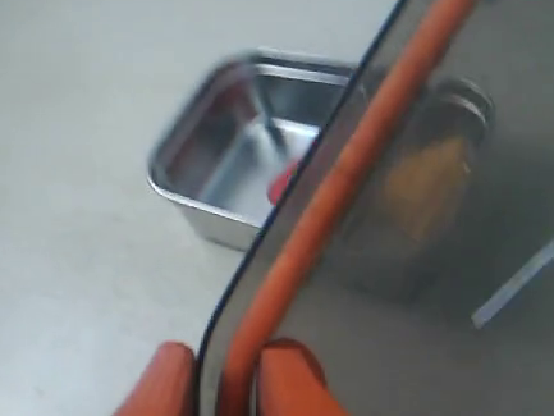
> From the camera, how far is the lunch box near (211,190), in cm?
about 51.0 cm
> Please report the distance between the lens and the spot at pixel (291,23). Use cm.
about 62.7 cm
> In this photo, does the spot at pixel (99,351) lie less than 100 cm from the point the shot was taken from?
yep
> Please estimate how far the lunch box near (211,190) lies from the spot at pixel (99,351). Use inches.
about 6.1 in
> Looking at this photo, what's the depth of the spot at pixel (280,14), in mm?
about 641 mm
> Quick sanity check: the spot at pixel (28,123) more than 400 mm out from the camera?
yep
